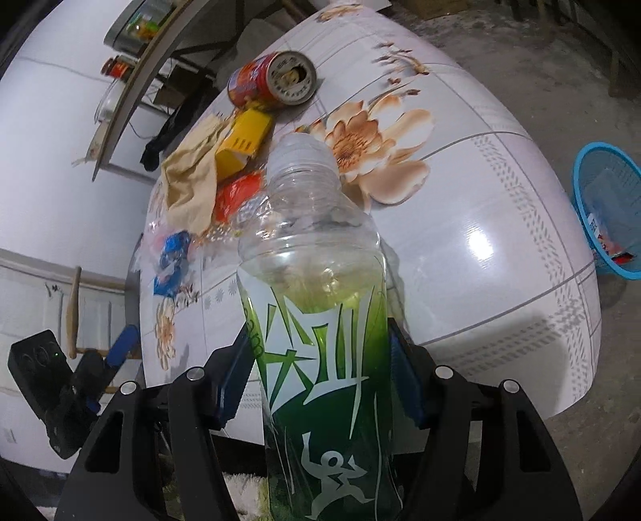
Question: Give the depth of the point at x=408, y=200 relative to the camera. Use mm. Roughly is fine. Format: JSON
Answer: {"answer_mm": 131}

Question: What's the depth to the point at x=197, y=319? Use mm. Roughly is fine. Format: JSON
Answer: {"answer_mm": 249}

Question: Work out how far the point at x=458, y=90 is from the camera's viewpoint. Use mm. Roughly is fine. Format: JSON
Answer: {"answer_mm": 122}

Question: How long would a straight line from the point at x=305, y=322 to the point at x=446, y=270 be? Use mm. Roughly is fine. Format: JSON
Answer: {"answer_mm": 75}

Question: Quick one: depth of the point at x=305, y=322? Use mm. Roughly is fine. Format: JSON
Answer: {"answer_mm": 83}

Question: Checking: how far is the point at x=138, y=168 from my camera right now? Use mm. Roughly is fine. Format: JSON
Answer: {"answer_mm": 940}

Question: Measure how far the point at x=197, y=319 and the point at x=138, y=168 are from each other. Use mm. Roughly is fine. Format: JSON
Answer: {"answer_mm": 1179}

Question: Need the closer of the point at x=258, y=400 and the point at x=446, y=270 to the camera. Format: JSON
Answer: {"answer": "point at x=446, y=270"}

